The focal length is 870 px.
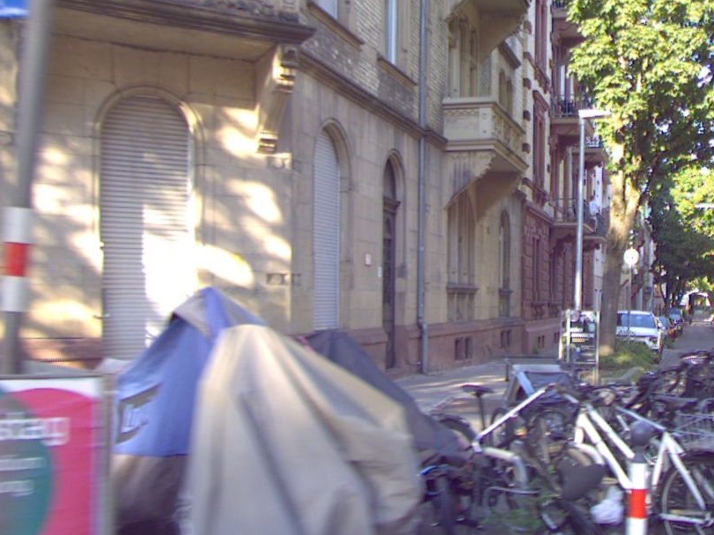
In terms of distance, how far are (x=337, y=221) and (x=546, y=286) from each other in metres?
17.7

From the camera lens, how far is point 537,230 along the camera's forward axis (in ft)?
93.5

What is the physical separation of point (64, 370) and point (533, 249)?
25.6 m

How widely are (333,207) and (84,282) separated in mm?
4098

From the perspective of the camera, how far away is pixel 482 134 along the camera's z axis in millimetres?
17445

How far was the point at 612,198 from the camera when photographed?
19.5 meters

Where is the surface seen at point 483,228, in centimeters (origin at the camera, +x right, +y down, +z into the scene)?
(312, -92, 2117)

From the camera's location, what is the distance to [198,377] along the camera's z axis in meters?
4.62

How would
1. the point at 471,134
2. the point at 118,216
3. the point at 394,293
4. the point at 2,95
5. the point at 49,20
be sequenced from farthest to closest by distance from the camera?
1. the point at 471,134
2. the point at 394,293
3. the point at 118,216
4. the point at 2,95
5. the point at 49,20

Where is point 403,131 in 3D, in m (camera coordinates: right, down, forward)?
(0.88, -2.36, 15.94)

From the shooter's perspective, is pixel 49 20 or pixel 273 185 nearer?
pixel 49 20

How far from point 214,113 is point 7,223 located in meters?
2.72

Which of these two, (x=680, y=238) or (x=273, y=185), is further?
(x=680, y=238)

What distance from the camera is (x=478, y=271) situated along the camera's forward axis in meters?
20.7

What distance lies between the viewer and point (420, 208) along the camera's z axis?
16738 millimetres

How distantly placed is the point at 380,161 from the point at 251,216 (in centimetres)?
387

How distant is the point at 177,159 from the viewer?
455 inches

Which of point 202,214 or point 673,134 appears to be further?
point 673,134

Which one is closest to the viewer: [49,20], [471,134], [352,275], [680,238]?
[49,20]

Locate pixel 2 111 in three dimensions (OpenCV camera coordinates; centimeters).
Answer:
(-391, -166, 1042)

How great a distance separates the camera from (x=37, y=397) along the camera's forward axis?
2.44 metres

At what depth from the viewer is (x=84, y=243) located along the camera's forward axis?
1071cm

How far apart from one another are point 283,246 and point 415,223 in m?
5.36
